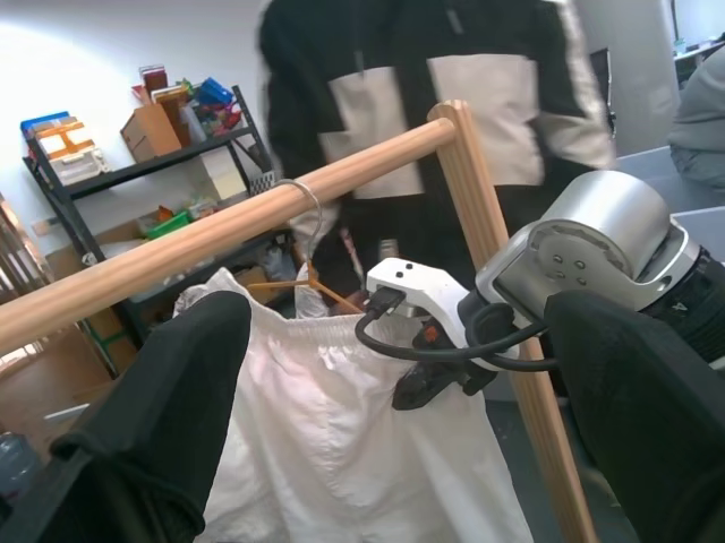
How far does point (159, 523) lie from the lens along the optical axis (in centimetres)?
6.6

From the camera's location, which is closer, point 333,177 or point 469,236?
point 333,177

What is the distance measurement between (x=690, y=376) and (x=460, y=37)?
688 mm

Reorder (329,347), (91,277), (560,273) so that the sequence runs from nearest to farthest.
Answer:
1. (560,273)
2. (91,277)
3. (329,347)

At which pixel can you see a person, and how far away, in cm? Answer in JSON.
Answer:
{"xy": [495, 108], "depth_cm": 66.9}

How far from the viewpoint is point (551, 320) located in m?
0.10

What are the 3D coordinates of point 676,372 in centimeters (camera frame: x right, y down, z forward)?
(4.7, 1.5, 6.6)

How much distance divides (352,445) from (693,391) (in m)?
0.35

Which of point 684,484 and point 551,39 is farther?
point 551,39

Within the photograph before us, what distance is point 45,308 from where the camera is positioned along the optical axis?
29.4 cm

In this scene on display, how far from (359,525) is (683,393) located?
0.42m

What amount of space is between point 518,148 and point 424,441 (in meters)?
0.49

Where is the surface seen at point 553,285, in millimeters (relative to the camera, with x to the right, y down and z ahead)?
(107, 6, 248)

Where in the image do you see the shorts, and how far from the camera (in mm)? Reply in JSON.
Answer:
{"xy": [351, 419], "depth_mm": 384}

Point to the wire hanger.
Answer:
(310,276)

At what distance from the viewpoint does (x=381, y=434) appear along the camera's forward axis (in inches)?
15.54

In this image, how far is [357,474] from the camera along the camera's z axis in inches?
15.84

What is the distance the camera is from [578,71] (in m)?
0.69

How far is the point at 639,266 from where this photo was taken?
21.9cm

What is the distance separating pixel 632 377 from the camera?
7.3 centimetres
